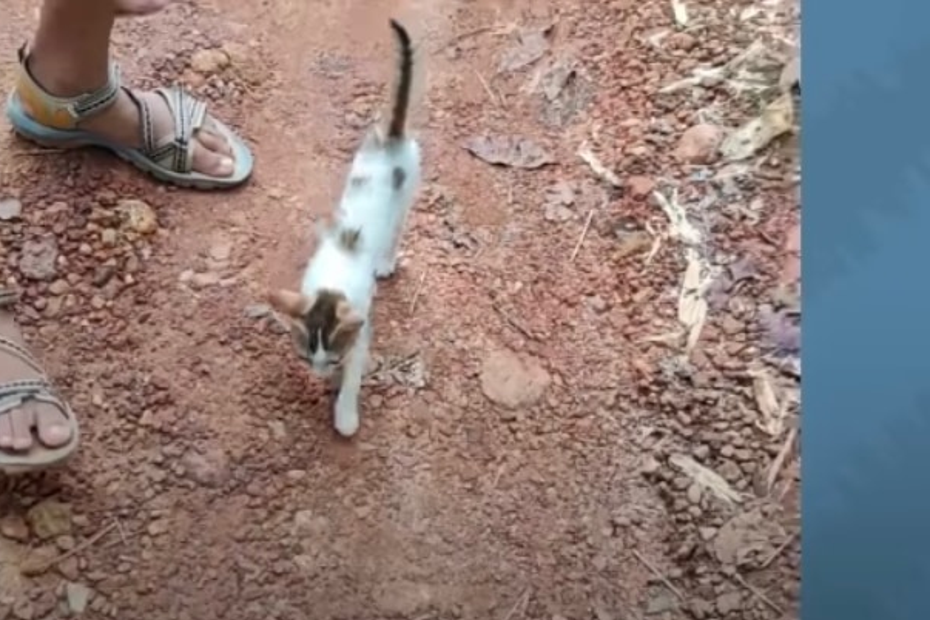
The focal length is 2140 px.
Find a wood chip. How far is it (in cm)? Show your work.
Position in the image: (705, 478)
Endpoints: (671, 457), (739, 502)
Size in pixels = √((739 - 671)² + (502 - 457)²) = 82 px
Physical size ≈ 7.2 cm
Distance from the camera = focal length × physical size / size in pixels = 2140 × 7.2 / 82 = 187.9 cm
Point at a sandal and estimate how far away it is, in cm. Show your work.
Position in the image: (151, 156)
Endpoints: (10, 97), (253, 165)
Size in pixels = √((253 - 10)² + (165 - 97)²) = 252 px
Physical size ≈ 23.2 cm
Distance from the camera = focal length × physical size / size in pixels = 2140 × 23.2 / 252 = 197.0 cm
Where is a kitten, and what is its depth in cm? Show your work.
Position in the image: (358, 252)
Endpoints: (336, 427), (411, 39)
Size in pixels = √((411 - 336)² + (427 - 39)²) = 395 px
Physical size ≈ 36.4 cm
Distance from the camera = focal length × physical size / size in pixels = 2140 × 36.4 / 395 = 197.2 cm
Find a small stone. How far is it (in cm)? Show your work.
Position in the image: (511, 380)
Endpoints: (481, 370), (543, 390)
Size in pixels = √((543 - 481)² + (390 - 370)²) = 65 px
Physical size ≈ 5.9 cm
Distance from the camera = focal length × physical size / size in pixels = 2140 × 5.9 / 65 = 194.2 cm
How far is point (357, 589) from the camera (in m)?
1.88
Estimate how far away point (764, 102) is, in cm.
193.7
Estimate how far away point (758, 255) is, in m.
1.92
